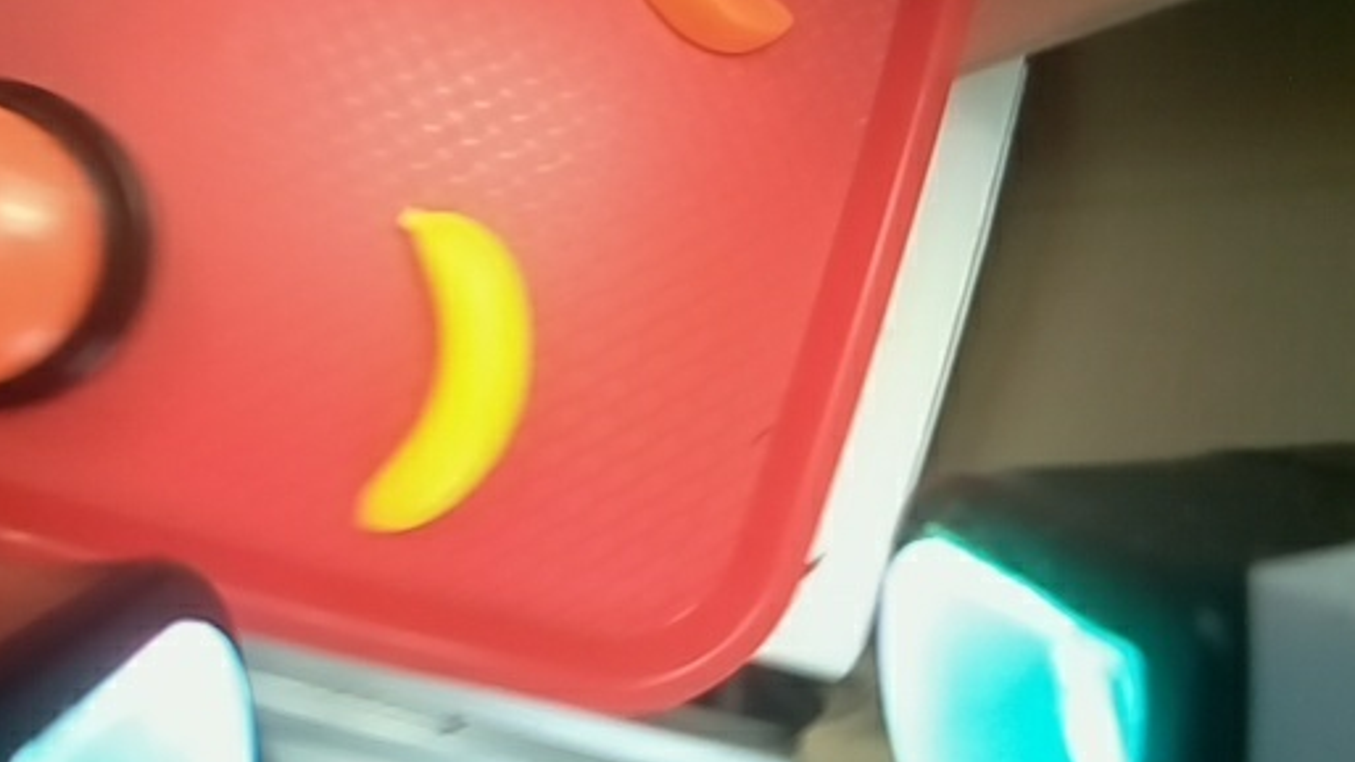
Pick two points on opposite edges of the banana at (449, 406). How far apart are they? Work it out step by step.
True size ≈ 8.8 cm
Endpoints: (433, 521), (477, 221)
Apparent size = √((477 − 433)² + (521 − 221)²) = 303 px
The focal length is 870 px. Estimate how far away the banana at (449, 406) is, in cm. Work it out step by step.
Depth = focal length × true size ÷ apparent size = 870 × 8.8 ÷ 303 = 25.3 cm
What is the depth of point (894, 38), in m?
0.293
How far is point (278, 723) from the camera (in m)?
0.260
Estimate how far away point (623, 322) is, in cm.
27.5
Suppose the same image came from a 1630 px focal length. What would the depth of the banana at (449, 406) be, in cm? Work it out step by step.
Depth = focal length × true size ÷ apparent size = 1630 × 8.8 ÷ 303 = 47.3 cm
